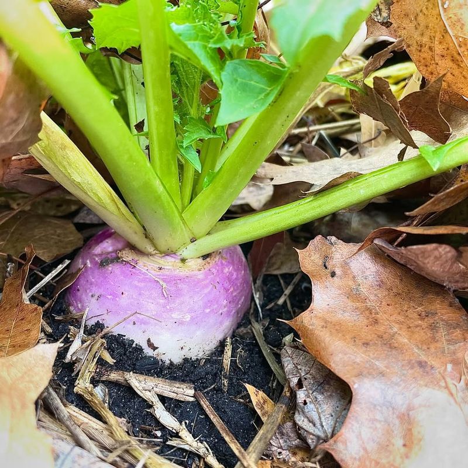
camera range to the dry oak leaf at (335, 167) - 35.8 cm
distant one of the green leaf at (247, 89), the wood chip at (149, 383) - The wood chip
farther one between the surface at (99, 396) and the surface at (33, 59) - The surface at (99, 396)
